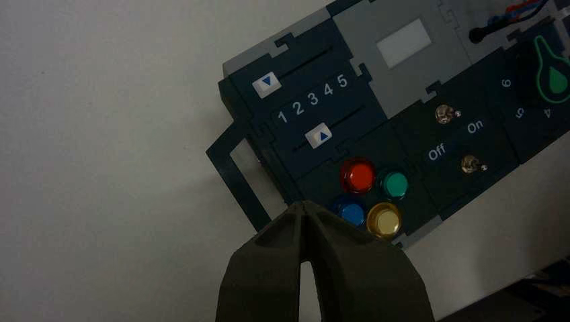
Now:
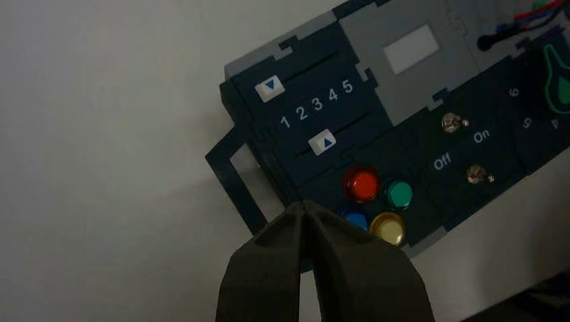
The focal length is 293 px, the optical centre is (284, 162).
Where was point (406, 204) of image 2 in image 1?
[401, 194]
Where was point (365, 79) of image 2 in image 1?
[359, 74]
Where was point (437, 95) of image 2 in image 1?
[430, 88]
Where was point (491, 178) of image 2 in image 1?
[484, 167]
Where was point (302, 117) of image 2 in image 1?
[298, 112]
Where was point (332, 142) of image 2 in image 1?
[328, 135]
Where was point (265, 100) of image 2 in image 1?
[262, 97]
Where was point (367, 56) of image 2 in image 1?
[360, 51]
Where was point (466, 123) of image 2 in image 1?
[458, 114]
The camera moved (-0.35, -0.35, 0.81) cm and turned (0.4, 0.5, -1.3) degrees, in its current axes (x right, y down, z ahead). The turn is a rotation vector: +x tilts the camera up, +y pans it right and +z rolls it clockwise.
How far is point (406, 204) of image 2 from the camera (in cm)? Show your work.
Match in image 1: (401, 194)
Lens distortion: small
Corrected for the turn = (401, 194) rotated by (-0.4, -0.5, 1.3) degrees = (397, 199)
Parallax in x = 397 - 406 = -9 px, too small to triangulate
Estimated depth ~ 24.1 cm
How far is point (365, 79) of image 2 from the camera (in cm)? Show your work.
Match in image 1: (359, 74)
Lens distortion: small
Corrected for the turn = (359, 74) rotated by (-0.4, -0.5, 1.3) degrees = (358, 78)
Parallax in x = 358 - 365 = -7 px, too small to triangulate
Estimated depth ~ 24.0 cm
